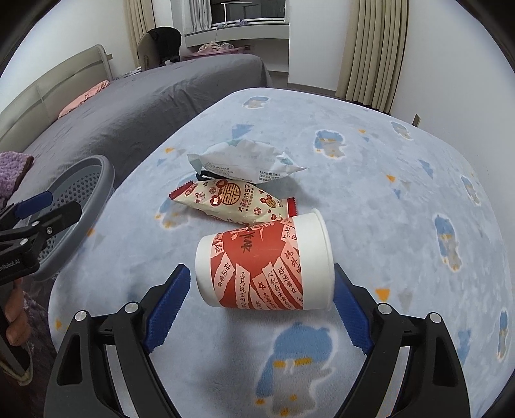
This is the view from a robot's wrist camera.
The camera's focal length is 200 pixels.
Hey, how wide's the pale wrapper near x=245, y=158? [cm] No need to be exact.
4
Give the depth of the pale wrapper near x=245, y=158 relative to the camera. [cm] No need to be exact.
17
